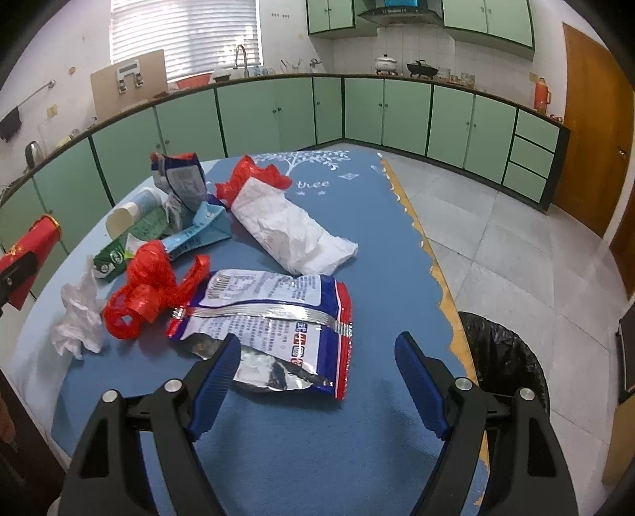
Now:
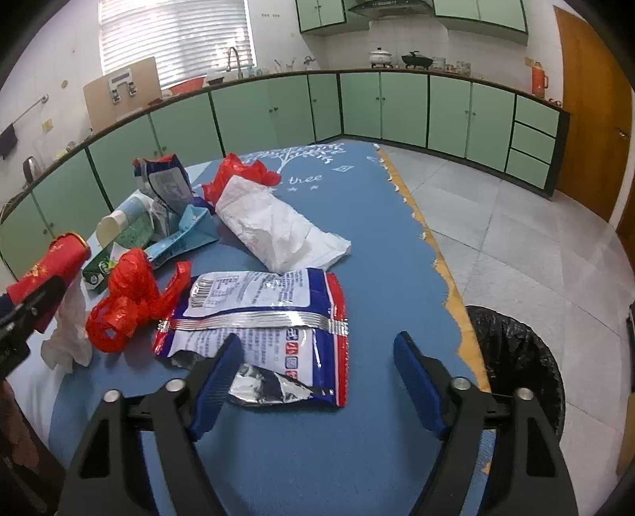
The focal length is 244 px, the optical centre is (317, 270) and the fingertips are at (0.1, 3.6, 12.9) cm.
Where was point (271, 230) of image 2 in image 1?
[288, 232]
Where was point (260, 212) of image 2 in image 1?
[277, 214]
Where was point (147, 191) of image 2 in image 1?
[162, 186]
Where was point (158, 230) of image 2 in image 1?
[171, 224]
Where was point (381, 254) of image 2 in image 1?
[384, 259]
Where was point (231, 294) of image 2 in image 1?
[247, 289]
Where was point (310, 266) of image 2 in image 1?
[322, 271]
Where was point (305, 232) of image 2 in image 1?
[318, 235]
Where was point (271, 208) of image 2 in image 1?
[287, 211]
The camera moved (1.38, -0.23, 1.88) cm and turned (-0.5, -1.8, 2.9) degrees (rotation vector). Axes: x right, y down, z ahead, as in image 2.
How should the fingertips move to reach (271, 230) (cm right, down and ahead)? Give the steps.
In image 1: (288, 232)
Lens distortion: small
Corrected for the turn = (288, 232) rotated by (0.5, 1.8, -2.9) degrees = (294, 231)
Parallax in x = 294 - 271 = 23 px
Pixels from centre = 294 - 317 = -23 px
Depth = (focal length · move right - pixels from centre · move ahead) / parallax = (244 · 1.38 - (-23) · 1.88) / 23 = (336.72 - (-43.24)) / 23 = 379.96 / 23 = 16.5 cm
Right of the camera = (x - centre x) · depth / focal length = (271 - 317) · 16.5 / 244 = -3.1 cm
Down from the camera = (y - centre y) · depth / focal length = (230 - 270) · 16.5 / 244 = -2.7 cm
Offset = (right, down, depth) - fingertips = (-3.1, -2.7, 16.5) - (0.1, 3.6, 12.9) = (-3.2, -6.3, 3.6) cm
Is that point where the fingertips would close? no
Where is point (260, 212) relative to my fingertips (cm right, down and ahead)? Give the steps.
In image 1: (277, 214)
Lens distortion: small
Corrected for the turn = (277, 214) rotated by (0.5, 1.8, -2.9) degrees = (282, 214)
Parallax in x = 282 - 260 = 22 px
Pixels from centre = 282 - 317 = -35 px
Depth = (focal length · move right - pixels from centre · move ahead) / parallax = (244 · 1.38 - (-35) · 1.88) / 22 = (336.72 - (-65.8)) / 22 = 402.52 / 22 = 18.3 cm
Right of the camera ≈ -4.5 cm
Down from the camera ≈ -4.5 cm
Offset = (right, down, depth) - fingertips = (-4.5, -4.5, 18.3) - (0.1, 3.6, 12.9) = (-4.6, -8.1, 5.4) cm
Is that point where the fingertips would close? no
